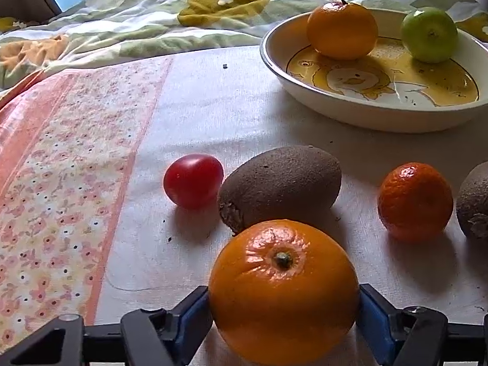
please estimate depth for the orange at (284,291)
(Unit: cm) A rough figure will do. Tell me briefly.
Close to 12 centimeters.
How wide is the orange at (284,291) where the fingers would close on it (cm)? A rough figure will do. Tell me briefly.
The orange at (284,291): about 5 centimeters.
